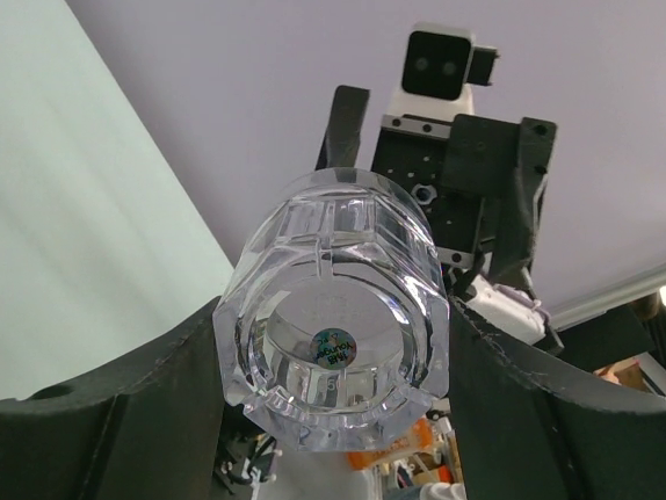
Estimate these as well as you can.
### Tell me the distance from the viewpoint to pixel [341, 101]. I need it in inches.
11.5

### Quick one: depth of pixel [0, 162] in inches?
17.1

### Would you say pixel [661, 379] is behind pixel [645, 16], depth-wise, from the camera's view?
yes

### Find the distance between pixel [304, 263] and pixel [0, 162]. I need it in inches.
17.7

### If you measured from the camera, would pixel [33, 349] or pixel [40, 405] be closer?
pixel [40, 405]

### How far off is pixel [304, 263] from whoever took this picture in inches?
4.6

